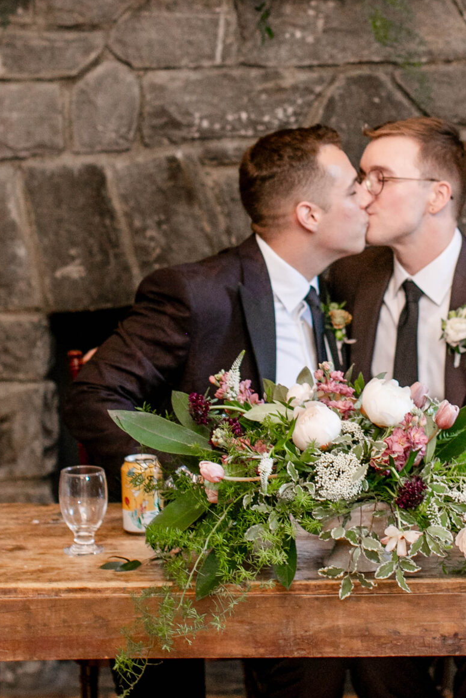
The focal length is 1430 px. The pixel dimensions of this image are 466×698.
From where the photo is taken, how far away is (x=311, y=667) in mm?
2698

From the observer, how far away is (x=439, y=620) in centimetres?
222

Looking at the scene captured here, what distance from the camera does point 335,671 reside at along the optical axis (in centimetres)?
270

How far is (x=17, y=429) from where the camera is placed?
146 inches

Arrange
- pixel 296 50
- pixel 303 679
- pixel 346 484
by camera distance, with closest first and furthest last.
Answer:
pixel 346 484, pixel 303 679, pixel 296 50

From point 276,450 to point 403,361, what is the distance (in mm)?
847

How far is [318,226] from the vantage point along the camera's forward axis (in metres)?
2.93

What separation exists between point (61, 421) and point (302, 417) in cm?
185

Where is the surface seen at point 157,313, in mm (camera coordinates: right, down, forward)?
(-152, -72, 2929)

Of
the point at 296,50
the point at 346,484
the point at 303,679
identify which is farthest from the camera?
the point at 296,50

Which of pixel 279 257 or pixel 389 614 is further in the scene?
pixel 279 257

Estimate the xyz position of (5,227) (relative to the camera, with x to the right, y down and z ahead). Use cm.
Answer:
(-57, -30, 360)

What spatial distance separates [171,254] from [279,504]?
148 centimetres

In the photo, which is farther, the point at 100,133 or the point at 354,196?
the point at 100,133

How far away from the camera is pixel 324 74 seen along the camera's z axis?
342 centimetres

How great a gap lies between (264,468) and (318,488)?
0.28ft

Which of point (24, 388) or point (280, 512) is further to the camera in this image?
point (24, 388)

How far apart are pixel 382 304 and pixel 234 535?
999mm

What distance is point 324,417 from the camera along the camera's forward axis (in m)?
2.14

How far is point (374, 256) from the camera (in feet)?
10.5

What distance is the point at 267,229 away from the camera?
2.99 metres

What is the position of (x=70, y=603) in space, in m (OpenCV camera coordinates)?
(-0.25, 0.39, 2.28)

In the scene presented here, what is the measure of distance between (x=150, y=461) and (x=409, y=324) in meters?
0.77
